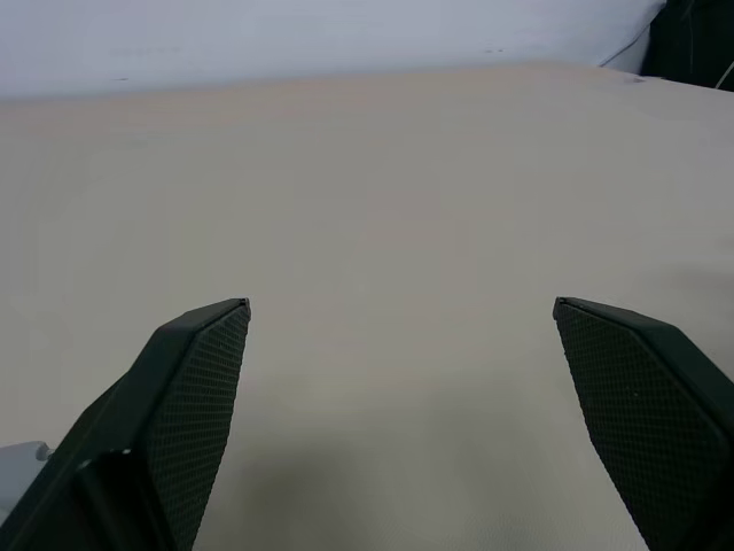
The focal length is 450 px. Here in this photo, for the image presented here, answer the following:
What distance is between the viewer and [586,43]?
894 millimetres

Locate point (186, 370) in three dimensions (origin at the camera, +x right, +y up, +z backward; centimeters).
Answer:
(-2.7, -1.3, -6.8)

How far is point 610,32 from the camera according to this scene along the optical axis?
906mm

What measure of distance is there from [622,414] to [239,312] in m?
0.076

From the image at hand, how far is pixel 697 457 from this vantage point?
6.1 centimetres

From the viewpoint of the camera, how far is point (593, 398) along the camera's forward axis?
89mm

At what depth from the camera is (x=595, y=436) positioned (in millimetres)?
88

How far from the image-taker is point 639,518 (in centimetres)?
7.5

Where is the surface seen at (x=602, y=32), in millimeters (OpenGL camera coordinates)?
(478, 507, -899)

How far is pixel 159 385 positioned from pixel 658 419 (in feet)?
0.243

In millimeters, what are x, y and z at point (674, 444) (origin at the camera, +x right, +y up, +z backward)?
(45, -24, -65)

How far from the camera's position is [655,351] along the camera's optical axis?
2.76 inches

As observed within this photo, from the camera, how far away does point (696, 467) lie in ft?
0.201

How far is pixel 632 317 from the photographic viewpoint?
8.2 centimetres
